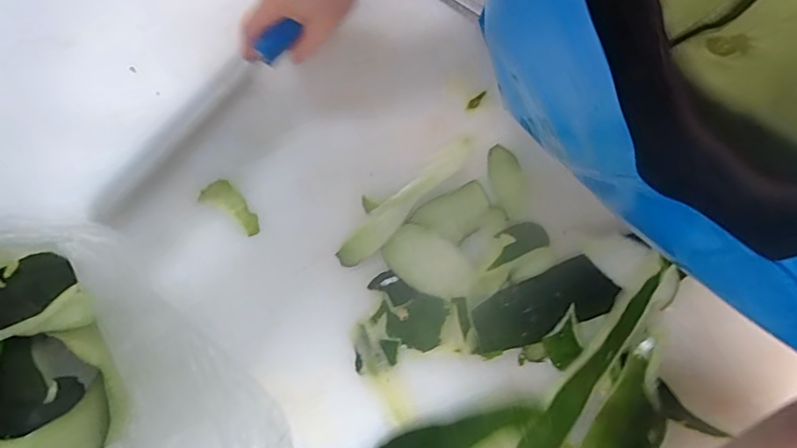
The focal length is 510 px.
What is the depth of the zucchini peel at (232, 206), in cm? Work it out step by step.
Endpoints: (201, 190), (259, 231)
Actual size ~ 6.8 cm
Apparent size = sqrt((259 - 201)**2 + (231 - 190)**2) = 71 px
Distance = focal length * actual size / apparent size = 510 * 6.8 / 71 = 48.8 cm
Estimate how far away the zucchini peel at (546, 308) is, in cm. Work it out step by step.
Endpoints: (473, 351), (621, 289)
Actual size ~ 13.8 cm
Apparent size = sqrt((621 - 473)**2 + (351 - 289)**2) = 160 px
Distance = focal length * actual size / apparent size = 510 * 13.8 / 160 = 44.0 cm
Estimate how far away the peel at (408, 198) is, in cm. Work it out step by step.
Endpoints: (341, 264), (470, 136)
Actual size ~ 16.7 cm
Apparent size = sqrt((470 - 341)**2 + (264 - 136)**2) = 182 px
Distance = focal length * actual size / apparent size = 510 * 16.7 / 182 = 46.8 cm
